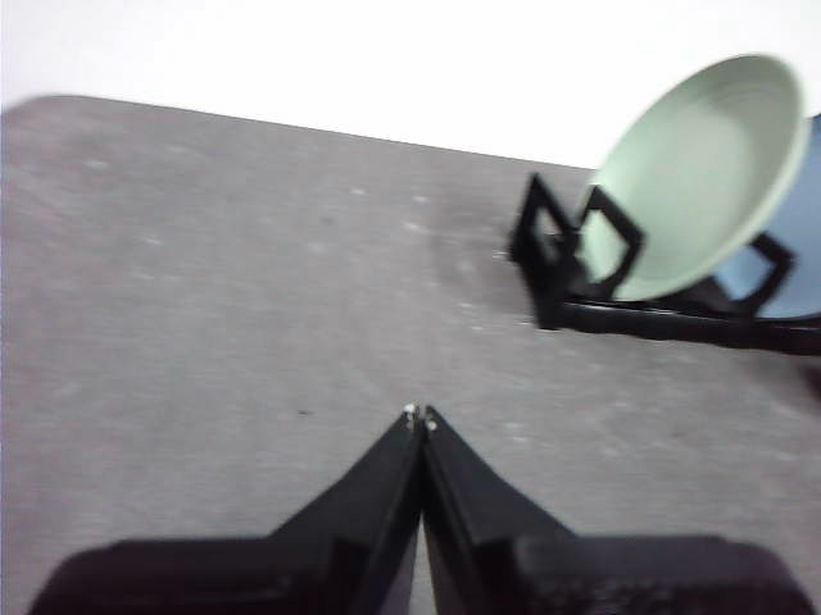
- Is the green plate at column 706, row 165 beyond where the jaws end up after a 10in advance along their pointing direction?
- Yes.
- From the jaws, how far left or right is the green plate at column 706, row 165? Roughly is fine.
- Right 21cm.
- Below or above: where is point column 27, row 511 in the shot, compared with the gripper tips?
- Below.
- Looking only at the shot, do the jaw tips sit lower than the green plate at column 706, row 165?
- Yes.
